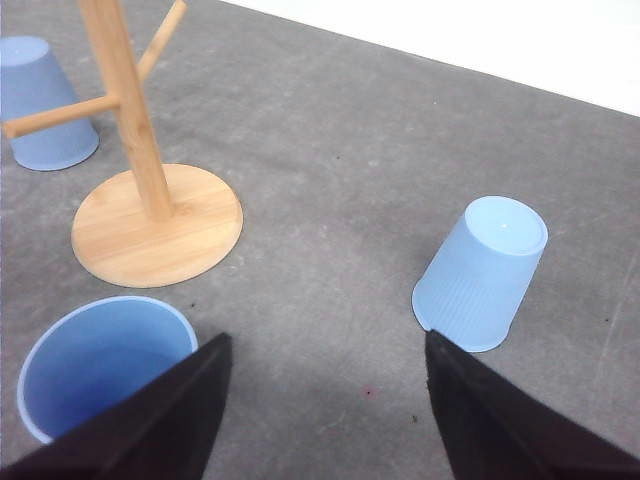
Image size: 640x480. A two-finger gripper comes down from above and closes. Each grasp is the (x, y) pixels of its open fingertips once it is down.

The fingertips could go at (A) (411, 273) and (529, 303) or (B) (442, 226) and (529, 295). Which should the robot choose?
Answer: B

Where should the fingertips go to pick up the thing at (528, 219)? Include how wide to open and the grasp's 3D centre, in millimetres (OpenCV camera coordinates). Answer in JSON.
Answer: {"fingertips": [[433, 233], [544, 287]], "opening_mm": 85, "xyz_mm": [115, 15, 330]}

